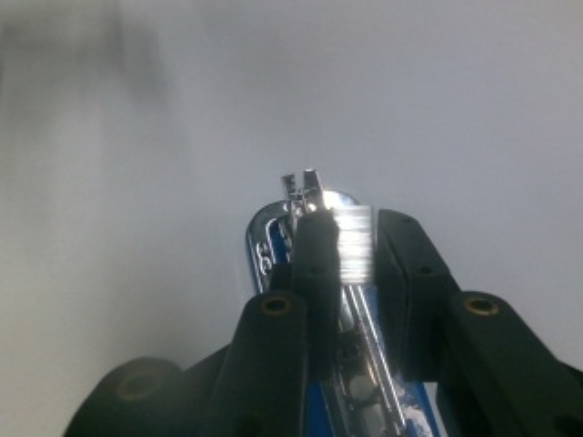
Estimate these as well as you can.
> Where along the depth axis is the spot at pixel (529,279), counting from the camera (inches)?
about 6.9 inches
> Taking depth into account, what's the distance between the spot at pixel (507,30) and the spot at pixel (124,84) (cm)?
about 25.5 centimetres
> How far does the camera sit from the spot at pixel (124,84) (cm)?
about 25.5 centimetres
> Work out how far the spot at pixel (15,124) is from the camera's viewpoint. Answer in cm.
about 24.4 centimetres
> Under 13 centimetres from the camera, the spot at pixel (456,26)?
no
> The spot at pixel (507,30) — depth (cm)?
about 25.8 centimetres
